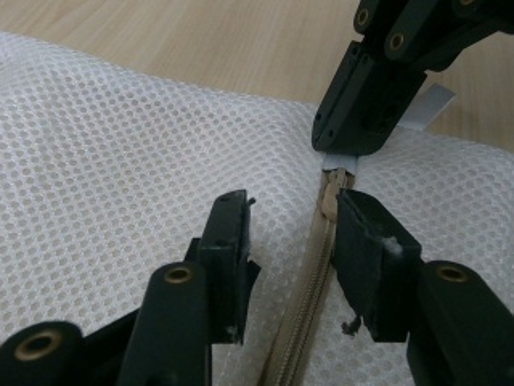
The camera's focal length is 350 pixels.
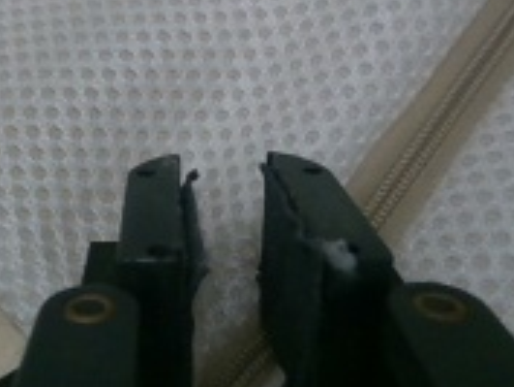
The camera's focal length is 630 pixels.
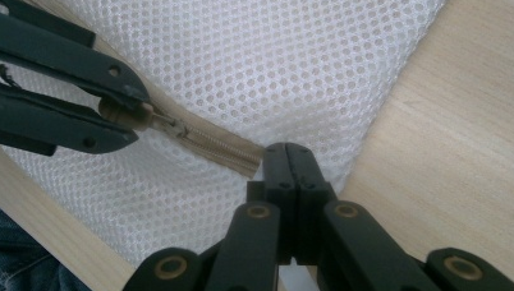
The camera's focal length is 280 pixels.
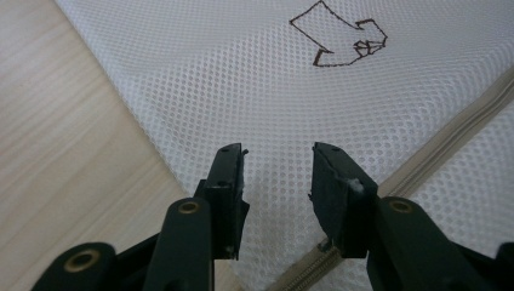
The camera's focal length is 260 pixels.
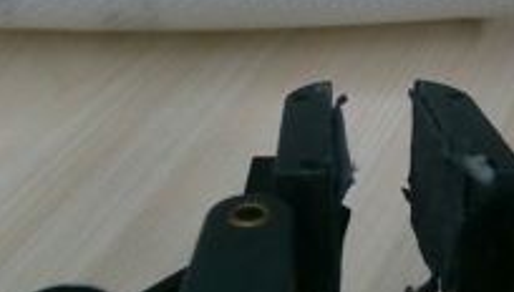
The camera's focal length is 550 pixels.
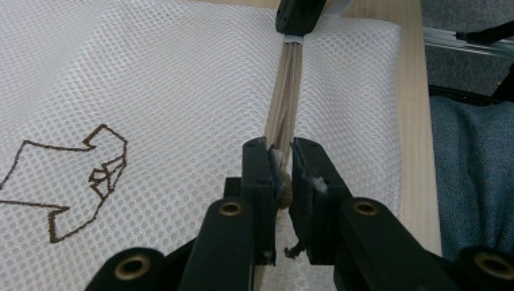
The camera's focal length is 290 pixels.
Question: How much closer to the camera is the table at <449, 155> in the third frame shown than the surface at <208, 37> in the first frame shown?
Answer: 8.1 cm

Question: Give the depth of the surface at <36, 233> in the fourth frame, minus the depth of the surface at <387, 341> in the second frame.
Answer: 5.5 cm

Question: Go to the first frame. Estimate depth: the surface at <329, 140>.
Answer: 12.6 cm

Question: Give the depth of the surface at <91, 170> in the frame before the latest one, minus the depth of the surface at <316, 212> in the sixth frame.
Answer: 10.6 cm

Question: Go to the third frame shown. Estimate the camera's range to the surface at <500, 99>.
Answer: 9.9 cm

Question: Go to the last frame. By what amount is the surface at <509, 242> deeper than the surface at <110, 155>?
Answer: 5.2 cm

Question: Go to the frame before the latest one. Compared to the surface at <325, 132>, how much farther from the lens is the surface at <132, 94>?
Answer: 11.0 cm

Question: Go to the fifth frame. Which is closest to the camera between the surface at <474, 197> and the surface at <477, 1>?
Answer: the surface at <474, 197>

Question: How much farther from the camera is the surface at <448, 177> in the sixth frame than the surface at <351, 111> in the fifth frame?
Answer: 4.6 cm

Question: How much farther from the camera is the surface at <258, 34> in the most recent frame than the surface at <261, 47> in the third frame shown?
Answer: 9.0 cm

